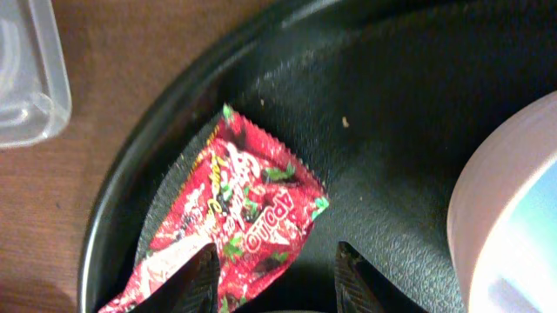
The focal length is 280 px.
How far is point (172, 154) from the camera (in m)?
0.124
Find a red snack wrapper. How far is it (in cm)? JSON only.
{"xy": [250, 203], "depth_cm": 11.1}
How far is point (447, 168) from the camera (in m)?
0.111
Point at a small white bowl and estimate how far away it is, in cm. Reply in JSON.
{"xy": [501, 223], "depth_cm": 6.4}
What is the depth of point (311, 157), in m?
0.119
